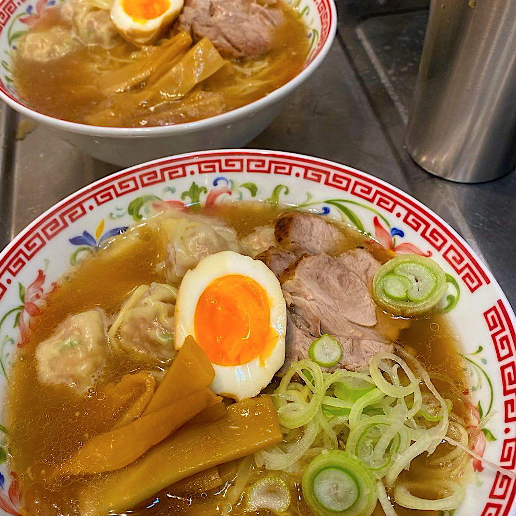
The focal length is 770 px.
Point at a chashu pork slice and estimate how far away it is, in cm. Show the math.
Pixel: (336, 308)
Edge pixels: (299, 259), (371, 356)
Apparent span = sqrt((371 - 299)^2 + (356 - 259)^2) = 121 px
Physical span: about 5.2 cm
Distance = focal length * physical span / apparent span = 770 * 5.2 / 121 = 33.1 cm
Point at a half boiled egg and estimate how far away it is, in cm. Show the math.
Pixel: (234, 320)
Edge pixels: (214, 254), (254, 394)
Apparent span = sqrt((254 - 214)^2 + (394 - 254)^2) = 146 px
Physical span: about 6.1 cm
Distance = focal length * physical span / apparent span = 770 * 6.1 / 146 = 32.2 cm
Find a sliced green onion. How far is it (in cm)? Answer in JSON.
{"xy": [340, 488], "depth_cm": 28.1}
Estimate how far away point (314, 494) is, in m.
0.283
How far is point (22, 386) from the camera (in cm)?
31.6
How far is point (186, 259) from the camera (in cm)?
34.1
